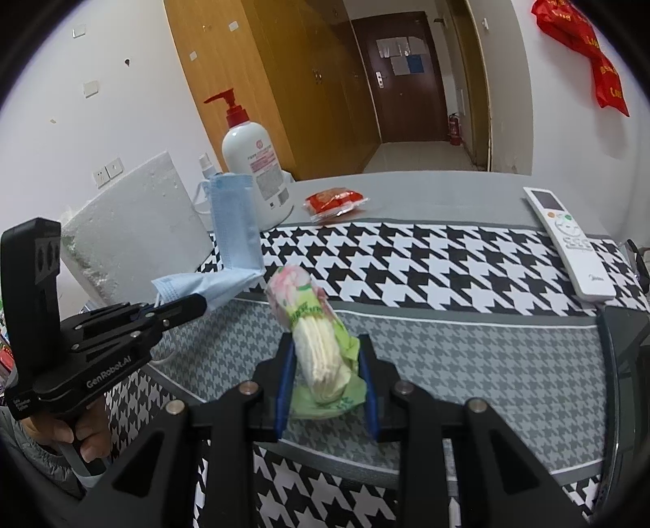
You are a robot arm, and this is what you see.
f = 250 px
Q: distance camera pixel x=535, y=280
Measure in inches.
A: It's 6.1 inches away.
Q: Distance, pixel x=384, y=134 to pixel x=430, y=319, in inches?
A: 148.1 inches
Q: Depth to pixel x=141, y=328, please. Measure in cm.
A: It's roughly 12.3 centimeters from the lens.
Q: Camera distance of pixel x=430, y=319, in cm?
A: Roughly 16.3 centimeters from the viewpoint.
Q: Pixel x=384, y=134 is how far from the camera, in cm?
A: Looks like 316.6 centimeters.
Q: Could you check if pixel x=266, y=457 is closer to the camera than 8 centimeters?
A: no
